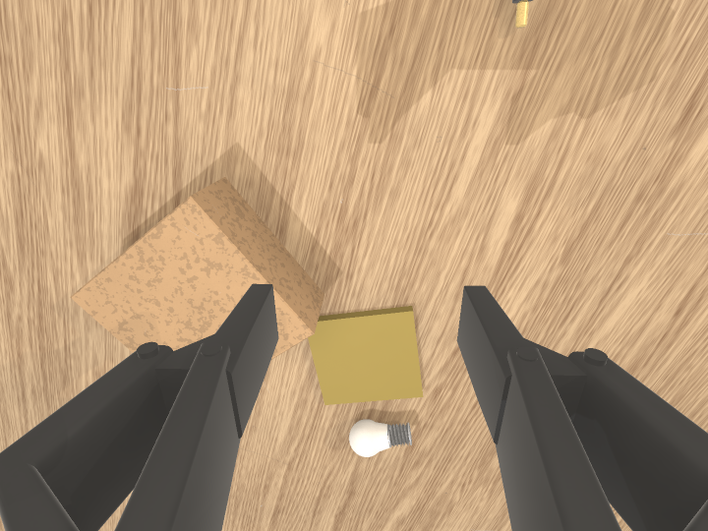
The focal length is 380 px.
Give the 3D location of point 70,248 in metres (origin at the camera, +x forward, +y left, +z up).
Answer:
(0.261, 0.194, 0.012)

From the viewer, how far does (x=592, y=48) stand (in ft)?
0.642

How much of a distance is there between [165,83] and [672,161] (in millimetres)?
289

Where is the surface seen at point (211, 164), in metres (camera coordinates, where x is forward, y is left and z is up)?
(0.232, 0.086, 0.061)

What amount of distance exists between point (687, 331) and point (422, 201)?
206mm

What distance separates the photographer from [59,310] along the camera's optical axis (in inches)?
11.14

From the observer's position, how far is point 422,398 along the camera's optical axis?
0.298 meters

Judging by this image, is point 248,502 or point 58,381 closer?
point 58,381

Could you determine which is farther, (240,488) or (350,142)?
(240,488)

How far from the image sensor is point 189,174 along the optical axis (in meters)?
0.235

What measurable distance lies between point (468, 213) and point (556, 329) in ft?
0.355

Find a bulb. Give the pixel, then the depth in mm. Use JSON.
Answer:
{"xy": [378, 437], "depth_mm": 289}

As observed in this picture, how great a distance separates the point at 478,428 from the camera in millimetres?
307

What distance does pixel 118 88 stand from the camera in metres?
0.217

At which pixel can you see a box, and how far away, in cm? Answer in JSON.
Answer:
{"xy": [201, 276], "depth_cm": 20.8}

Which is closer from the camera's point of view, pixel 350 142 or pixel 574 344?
pixel 350 142

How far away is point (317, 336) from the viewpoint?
0.271 meters

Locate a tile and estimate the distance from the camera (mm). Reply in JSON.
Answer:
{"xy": [367, 356], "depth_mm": 275}

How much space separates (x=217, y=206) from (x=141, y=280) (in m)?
0.060

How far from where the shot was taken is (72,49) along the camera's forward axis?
0.688 ft
